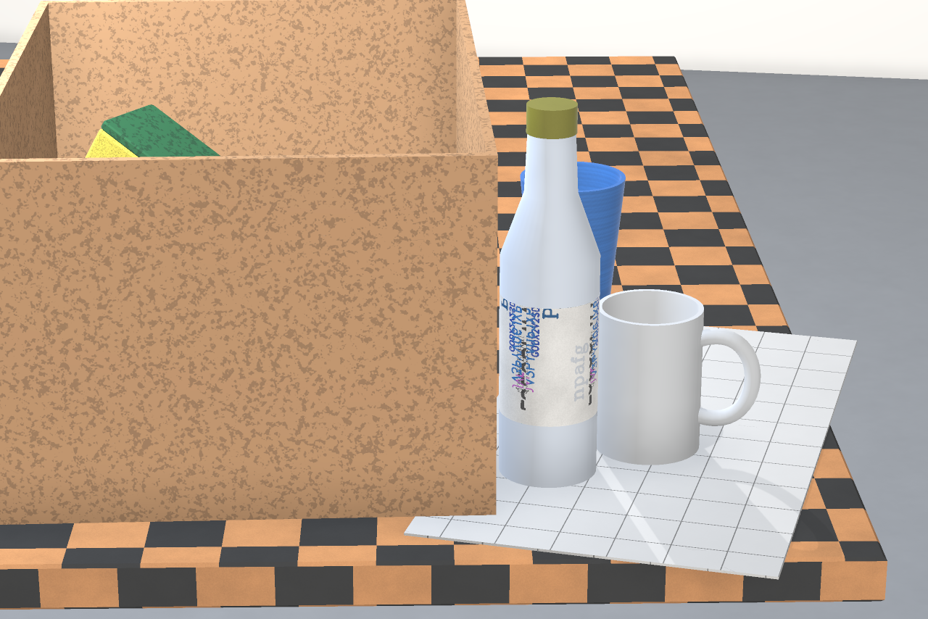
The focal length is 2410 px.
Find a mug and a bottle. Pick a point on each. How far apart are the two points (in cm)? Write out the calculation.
Mug: pixel (660, 376), depth ≈ 146.4 cm
Bottle: pixel (549, 314), depth ≈ 141.3 cm
Offset across the image ≈ 7.9 cm
Depth offset = 146.4 - 141.3 = 5.1 cm
Straight-line distance = √(offset across the image² + depth offset²) = √(7.9² + 5.1²) = 9.4 cm
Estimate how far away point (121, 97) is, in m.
1.723
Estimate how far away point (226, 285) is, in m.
1.359
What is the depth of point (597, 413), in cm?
149.8
